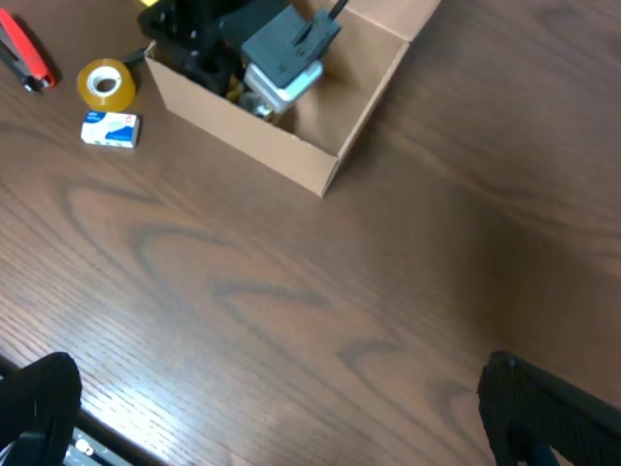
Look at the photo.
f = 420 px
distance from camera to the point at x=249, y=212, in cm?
42.4

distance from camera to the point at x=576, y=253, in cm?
46.0

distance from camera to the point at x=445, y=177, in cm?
46.2

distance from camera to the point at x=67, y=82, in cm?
43.1

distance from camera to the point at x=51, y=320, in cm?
37.6

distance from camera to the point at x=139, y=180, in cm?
41.7

